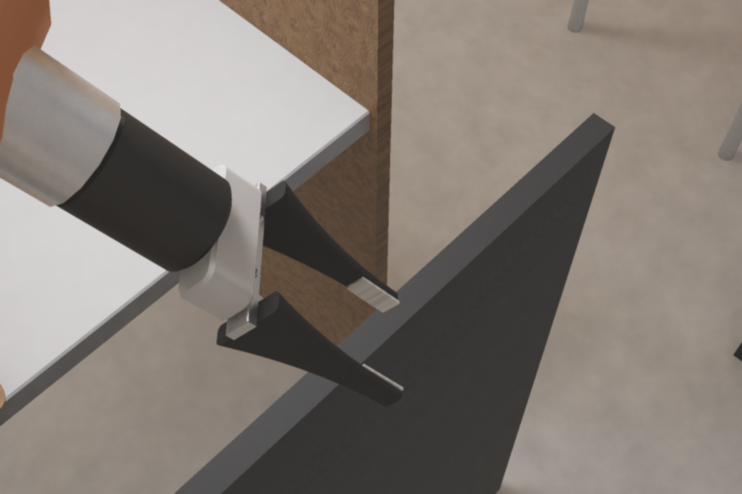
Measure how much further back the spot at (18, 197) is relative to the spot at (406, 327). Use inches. 9.3 inches.
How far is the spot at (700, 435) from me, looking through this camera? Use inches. 56.8 inches.
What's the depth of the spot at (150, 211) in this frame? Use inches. 16.8 inches.
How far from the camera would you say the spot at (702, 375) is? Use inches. 58.9 inches.
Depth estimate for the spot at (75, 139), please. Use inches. 15.8 inches.
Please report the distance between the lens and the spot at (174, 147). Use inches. 17.4 inches.
